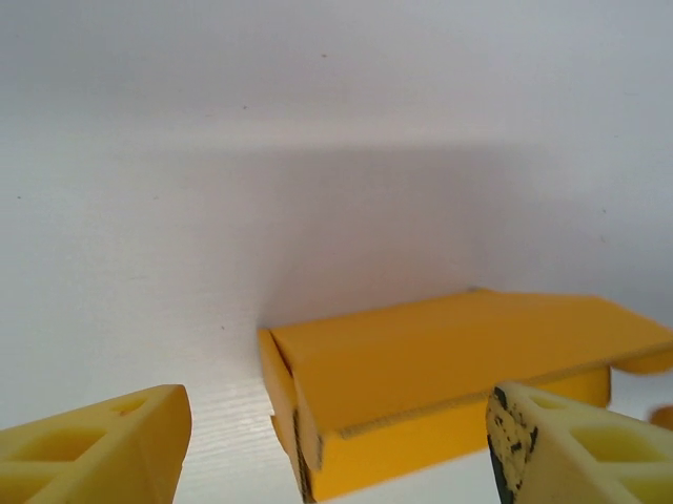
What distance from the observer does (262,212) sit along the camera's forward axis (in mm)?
240

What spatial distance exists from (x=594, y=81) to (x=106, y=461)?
367 mm

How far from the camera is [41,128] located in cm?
20.4

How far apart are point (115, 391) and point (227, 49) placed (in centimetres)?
19.8

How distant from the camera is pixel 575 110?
0.300m

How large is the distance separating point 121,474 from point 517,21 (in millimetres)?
330

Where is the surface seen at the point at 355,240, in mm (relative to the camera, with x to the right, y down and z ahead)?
(14, -7, 258)

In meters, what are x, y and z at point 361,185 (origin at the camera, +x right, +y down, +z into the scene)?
(0.018, -0.041, 0.256)

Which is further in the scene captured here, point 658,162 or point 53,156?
point 658,162

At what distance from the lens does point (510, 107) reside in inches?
11.15

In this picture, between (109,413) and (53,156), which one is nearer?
(109,413)

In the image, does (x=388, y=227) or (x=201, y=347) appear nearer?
(x=201, y=347)

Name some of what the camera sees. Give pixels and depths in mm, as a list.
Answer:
- paper box [452, 368]: 165 mm

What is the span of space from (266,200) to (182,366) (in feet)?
0.350

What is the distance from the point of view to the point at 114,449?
6.5 centimetres

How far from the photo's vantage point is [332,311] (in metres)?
0.258

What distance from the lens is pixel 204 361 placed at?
23.7 cm

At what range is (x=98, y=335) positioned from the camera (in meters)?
0.219
